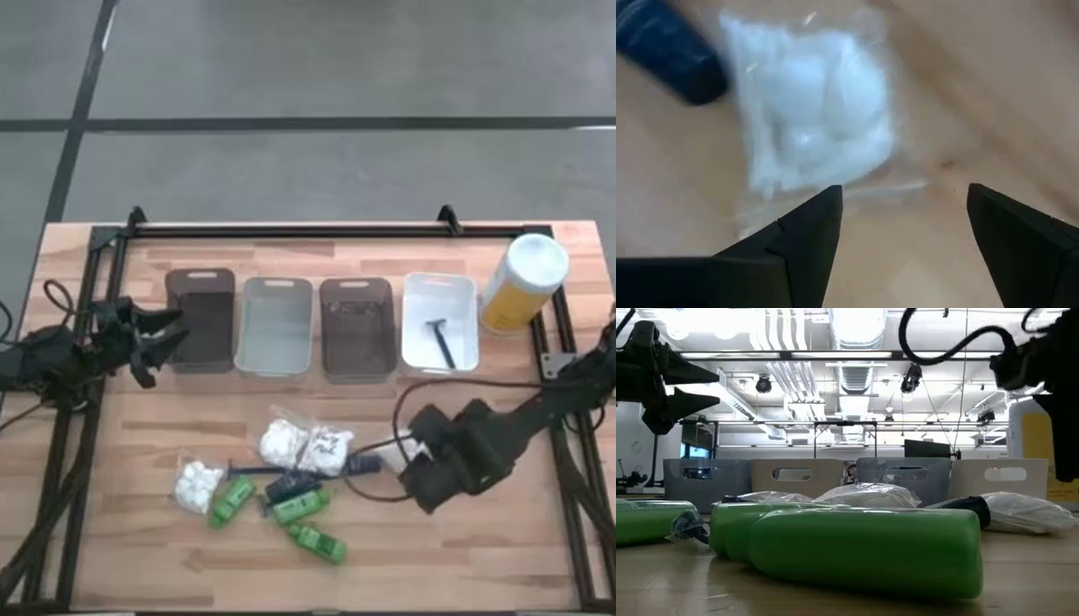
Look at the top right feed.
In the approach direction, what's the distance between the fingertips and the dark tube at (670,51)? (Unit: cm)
About 3.9 centimeters
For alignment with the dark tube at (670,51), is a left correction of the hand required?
Yes
